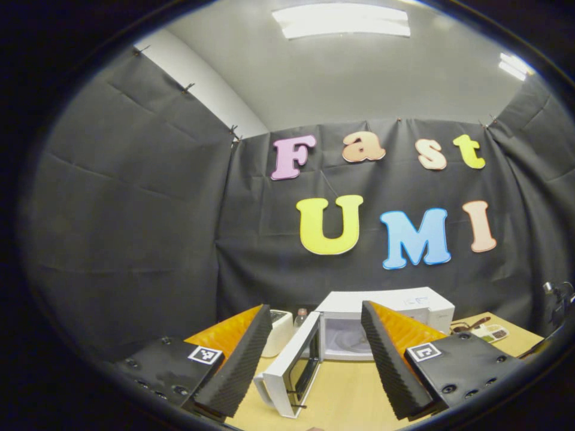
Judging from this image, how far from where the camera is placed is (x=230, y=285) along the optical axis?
1029 mm

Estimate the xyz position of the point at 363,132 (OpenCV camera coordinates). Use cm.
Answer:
(46.5, -60.7, 104.3)

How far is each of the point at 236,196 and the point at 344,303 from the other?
0.926 metres

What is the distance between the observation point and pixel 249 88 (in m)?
2.058

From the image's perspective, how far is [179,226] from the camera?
0.882 meters

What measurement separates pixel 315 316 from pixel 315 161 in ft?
3.129

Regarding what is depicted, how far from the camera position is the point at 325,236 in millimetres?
934

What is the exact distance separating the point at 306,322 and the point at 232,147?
4.535 ft

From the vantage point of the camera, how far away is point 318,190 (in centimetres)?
103.4

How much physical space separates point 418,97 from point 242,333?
2708 mm

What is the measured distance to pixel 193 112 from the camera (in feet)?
3.224

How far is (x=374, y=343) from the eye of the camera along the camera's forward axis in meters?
0.083

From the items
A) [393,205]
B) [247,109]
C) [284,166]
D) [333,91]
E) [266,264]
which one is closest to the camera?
[393,205]

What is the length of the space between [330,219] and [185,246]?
0.775m

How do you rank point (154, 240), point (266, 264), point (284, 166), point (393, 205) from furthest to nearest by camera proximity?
point (284, 166) → point (266, 264) → point (393, 205) → point (154, 240)

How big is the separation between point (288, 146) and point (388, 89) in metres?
1.715

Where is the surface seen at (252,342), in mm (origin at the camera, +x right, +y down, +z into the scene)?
(-25, 85, 89)

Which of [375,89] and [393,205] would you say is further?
[375,89]

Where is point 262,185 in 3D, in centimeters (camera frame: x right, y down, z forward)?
(-16.1, -20.8, 117.1)

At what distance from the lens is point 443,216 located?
0.719 m

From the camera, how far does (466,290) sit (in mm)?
554

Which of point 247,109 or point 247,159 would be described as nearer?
point 247,159
